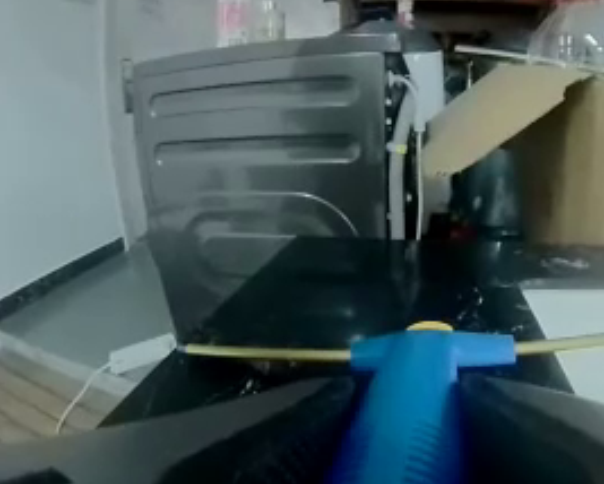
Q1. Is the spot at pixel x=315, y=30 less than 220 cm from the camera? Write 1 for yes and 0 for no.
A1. 0

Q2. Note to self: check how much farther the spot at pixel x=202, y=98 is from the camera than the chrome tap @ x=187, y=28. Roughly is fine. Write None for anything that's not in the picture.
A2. None

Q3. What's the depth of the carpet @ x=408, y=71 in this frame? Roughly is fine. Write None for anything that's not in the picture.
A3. None

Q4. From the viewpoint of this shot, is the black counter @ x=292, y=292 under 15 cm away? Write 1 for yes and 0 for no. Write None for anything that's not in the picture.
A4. 0

